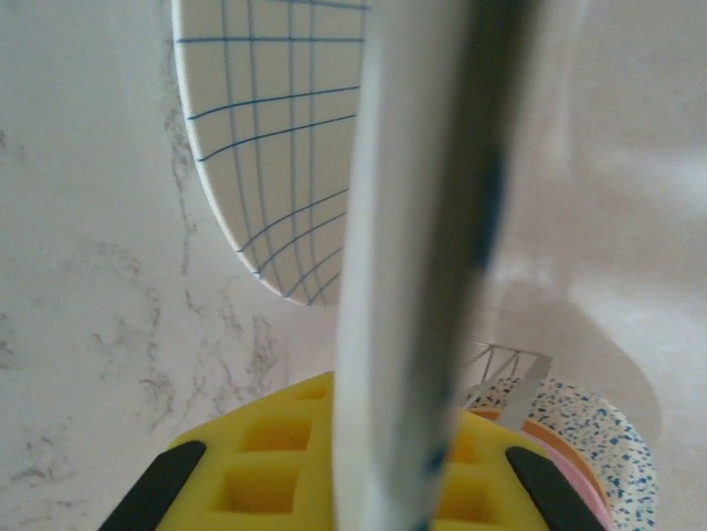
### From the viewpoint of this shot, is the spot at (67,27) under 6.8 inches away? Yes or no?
yes

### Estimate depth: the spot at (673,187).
roughly 14.4 inches

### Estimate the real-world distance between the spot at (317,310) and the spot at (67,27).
roughly 6.6 inches

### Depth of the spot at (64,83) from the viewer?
roughly 4.1 inches

